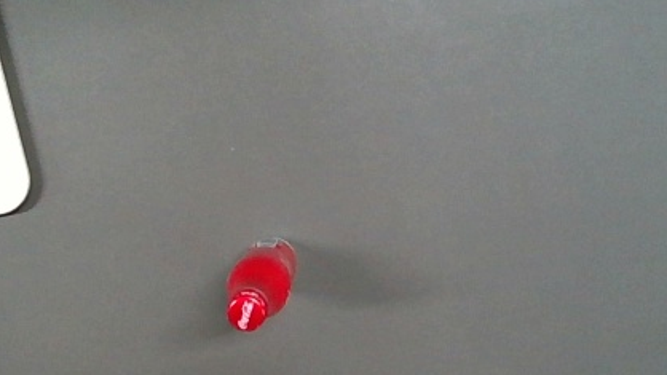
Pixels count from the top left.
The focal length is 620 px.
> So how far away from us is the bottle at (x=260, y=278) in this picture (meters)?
0.477 m
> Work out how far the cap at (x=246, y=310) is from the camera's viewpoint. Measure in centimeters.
43.6 cm
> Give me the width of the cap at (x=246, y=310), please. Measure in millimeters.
28 mm
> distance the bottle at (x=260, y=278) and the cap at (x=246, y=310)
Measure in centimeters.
4.8 cm
